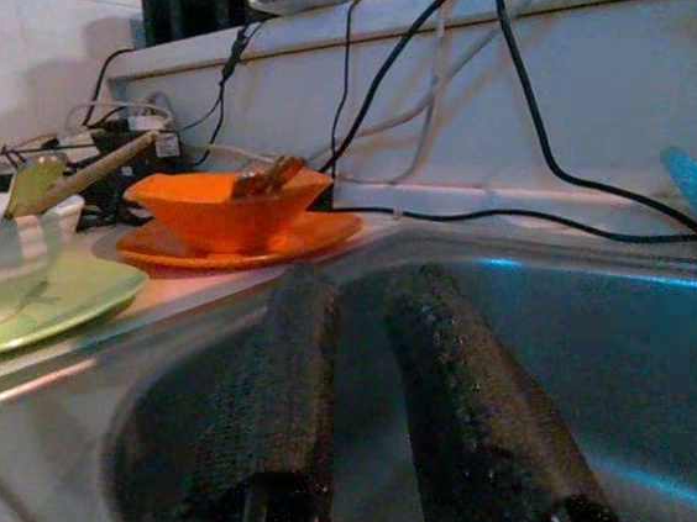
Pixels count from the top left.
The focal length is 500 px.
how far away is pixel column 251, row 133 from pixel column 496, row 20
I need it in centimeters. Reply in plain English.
The Euclidean distance from pixel column 496, row 20 to pixel column 251, row 133 measures 35.0 centimeters.
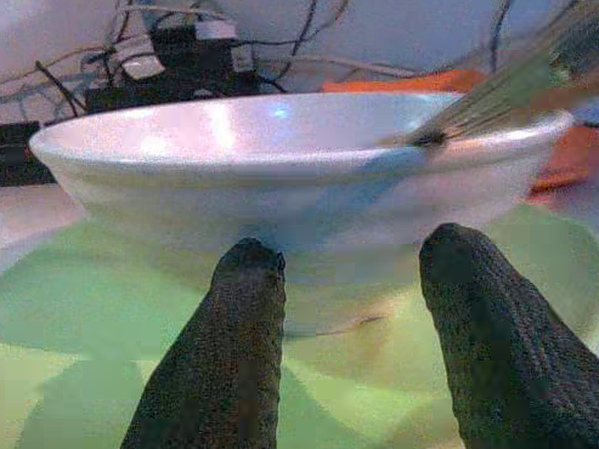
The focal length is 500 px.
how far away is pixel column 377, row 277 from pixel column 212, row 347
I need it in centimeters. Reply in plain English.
The Euclidean distance from pixel column 212, row 347 to pixel column 377, row 277 measures 5.6 centimeters.
